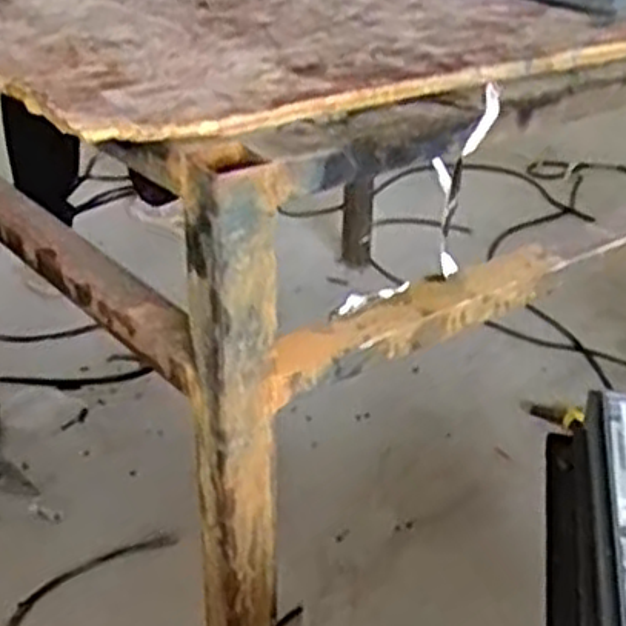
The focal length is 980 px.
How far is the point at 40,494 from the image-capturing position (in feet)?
4.737

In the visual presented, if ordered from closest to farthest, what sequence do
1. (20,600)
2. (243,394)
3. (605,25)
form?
(243,394) < (605,25) < (20,600)

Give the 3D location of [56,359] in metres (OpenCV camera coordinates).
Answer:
(-0.453, 0.084, 1.742)

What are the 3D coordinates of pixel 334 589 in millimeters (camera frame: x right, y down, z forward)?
(29, 371, 1287)

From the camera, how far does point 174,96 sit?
709 mm

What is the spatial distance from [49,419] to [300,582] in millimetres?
540

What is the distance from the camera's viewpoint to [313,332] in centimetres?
80.7

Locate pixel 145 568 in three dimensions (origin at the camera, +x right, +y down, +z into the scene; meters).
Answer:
(-0.226, 0.347, 1.313)

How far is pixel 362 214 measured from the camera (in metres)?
2.043

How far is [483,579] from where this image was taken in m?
1.363

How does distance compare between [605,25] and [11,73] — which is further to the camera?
[605,25]

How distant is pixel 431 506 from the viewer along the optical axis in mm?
1456

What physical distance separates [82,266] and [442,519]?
0.763 metres

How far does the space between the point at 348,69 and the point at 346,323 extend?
20.2 centimetres

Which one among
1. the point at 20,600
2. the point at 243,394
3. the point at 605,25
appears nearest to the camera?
the point at 243,394

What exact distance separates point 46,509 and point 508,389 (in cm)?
81.0

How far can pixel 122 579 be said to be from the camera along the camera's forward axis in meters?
1.296

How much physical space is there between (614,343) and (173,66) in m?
1.364

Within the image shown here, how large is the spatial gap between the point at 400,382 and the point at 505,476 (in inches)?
9.45

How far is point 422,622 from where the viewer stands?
1258 millimetres

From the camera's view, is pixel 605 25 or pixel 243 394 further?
pixel 605 25

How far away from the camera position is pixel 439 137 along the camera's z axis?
2.428 feet
